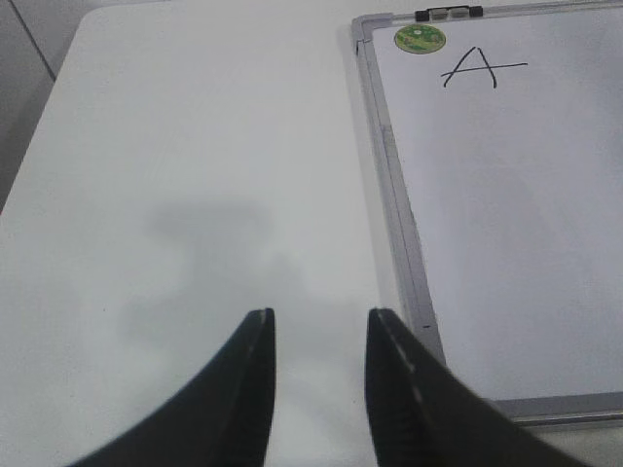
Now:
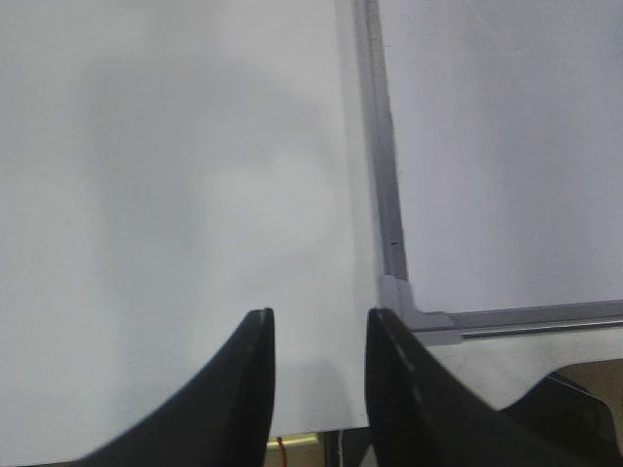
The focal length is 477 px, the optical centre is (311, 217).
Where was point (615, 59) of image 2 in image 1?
[617, 166]
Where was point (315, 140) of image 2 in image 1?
[341, 235]
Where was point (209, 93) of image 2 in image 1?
[245, 201]
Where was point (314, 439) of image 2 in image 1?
out of view
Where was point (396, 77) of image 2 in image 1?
[414, 183]
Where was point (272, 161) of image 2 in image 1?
[300, 254]
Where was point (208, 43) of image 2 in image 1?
[247, 164]
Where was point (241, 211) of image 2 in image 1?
[269, 298]
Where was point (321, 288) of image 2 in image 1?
[351, 374]
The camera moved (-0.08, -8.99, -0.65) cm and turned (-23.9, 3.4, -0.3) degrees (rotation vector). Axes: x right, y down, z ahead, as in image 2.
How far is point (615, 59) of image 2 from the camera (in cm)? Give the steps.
Match in image 1: (617, 166)
Lens distortion: small
With the camera's turn undone = (617, 166) rotated by (23.9, -3.4, 0.3) degrees = (619, -50)
Parallax in y = -50 - 59 = -109 px
Pixels from centre = -50 - 217 = -267 px
Depth = (focal length × move down - pixels from centre × move ahead) / parallax = (477 × (-8.99) - (-267) × (-0.65)) / (-109) = (-4288.23 - 173.55) / (-109) = -4461.78 / (-109) = 40.9 cm
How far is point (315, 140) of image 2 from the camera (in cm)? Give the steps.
Match in image 1: (341, 235)
Lens distortion: small
With the camera's turn undone = (341, 235) rotated by (23.9, -3.4, 0.3) degrees = (314, 27)
Parallax in y = 27 - 140 = -113 px
Pixels from centre = 27 - 217 = -190 px
Depth = (focal length × move down - pixels from centre × move ahead) / parallax = (477 × (-8.99) - (-190) × (-0.65)) / (-113) = (-4288.23 - 123.5) / (-113) = -4411.73 / (-113) = 39.0 cm
